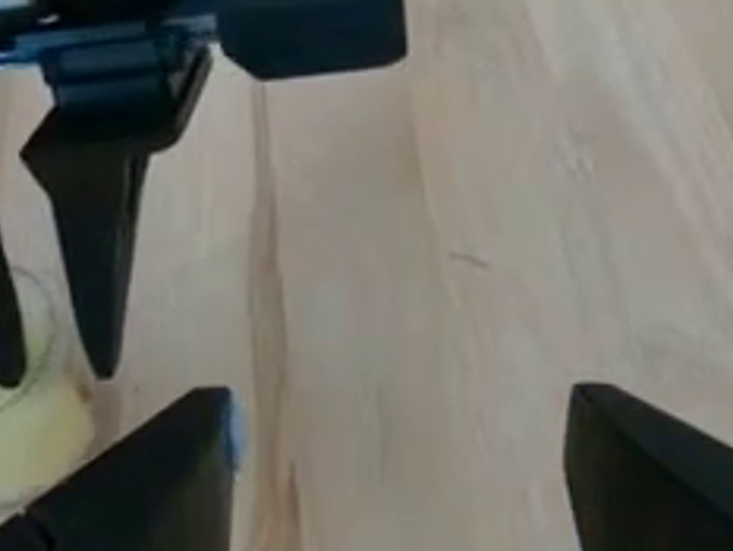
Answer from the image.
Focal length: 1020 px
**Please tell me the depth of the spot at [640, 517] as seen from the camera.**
about 9.0 centimeters

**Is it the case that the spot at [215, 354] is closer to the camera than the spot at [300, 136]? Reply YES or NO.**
YES

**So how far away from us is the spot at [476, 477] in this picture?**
about 25.5 centimeters

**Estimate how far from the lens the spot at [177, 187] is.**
about 32.8 centimeters

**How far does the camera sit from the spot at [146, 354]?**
about 28.9 centimeters

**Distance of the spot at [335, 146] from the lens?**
about 33.0 centimeters

